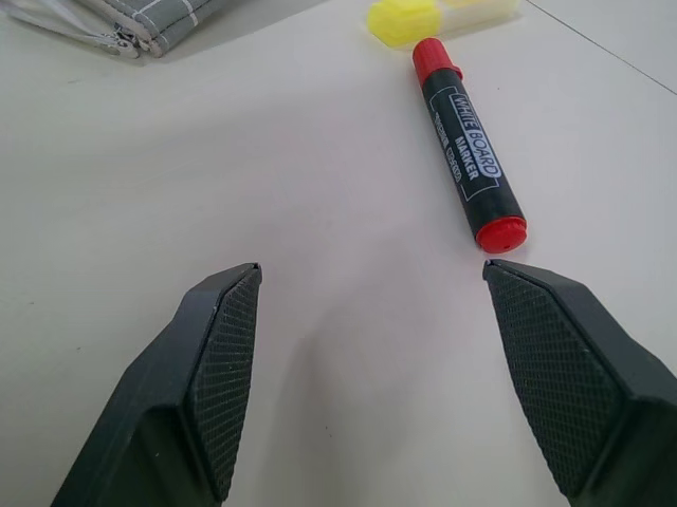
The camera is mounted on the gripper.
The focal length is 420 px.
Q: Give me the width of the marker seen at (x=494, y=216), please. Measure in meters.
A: 0.018 m
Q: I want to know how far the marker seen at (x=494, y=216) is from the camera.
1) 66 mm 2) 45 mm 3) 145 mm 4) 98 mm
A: 3
